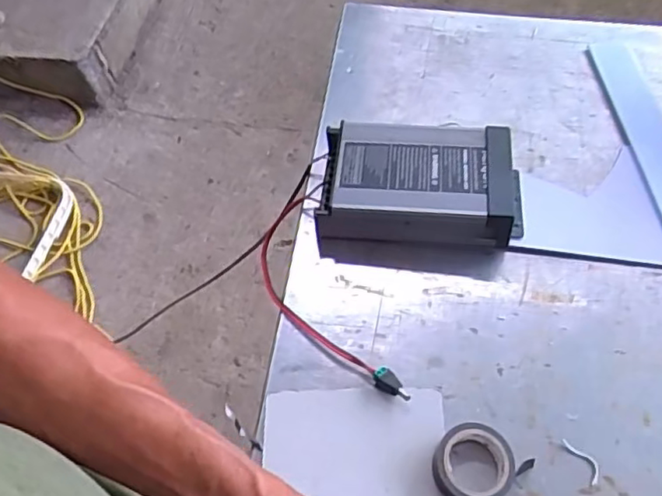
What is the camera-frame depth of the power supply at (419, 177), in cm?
58.5
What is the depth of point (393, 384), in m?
0.486
